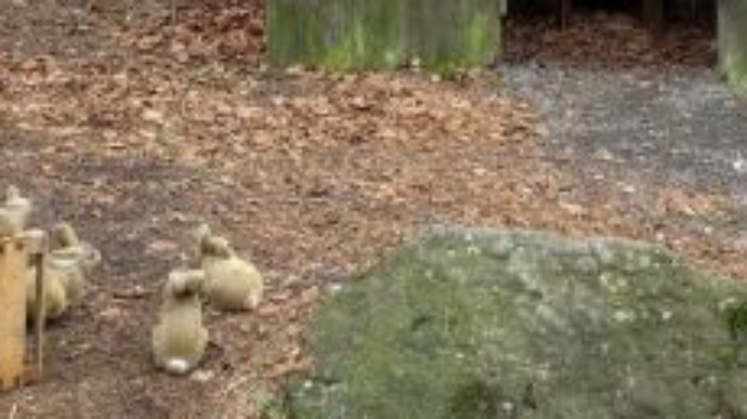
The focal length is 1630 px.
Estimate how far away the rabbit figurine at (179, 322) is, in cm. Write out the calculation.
Edge pixels: (180, 268), (180, 376)
Real span: about 31.8 cm
Span in the image = 376 - 268 = 108 px
Distance = focal length * real span / span in the image = 1630 * 31.8 / 108 = 479.9 cm
